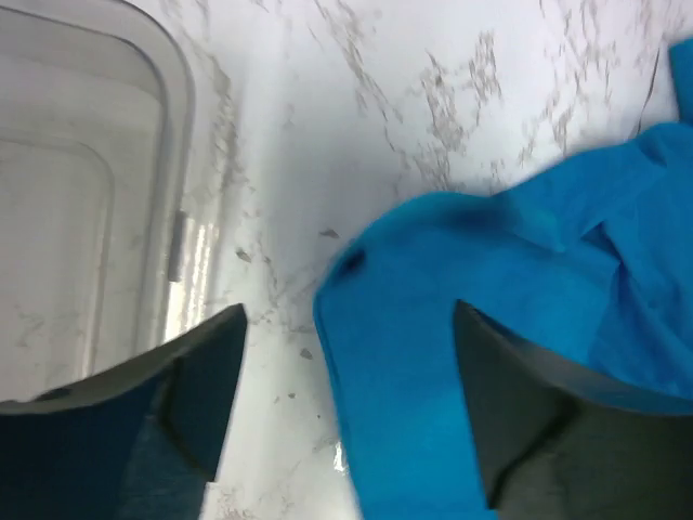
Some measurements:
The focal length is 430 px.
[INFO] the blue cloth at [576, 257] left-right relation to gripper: right
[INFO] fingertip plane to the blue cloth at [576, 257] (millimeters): 135
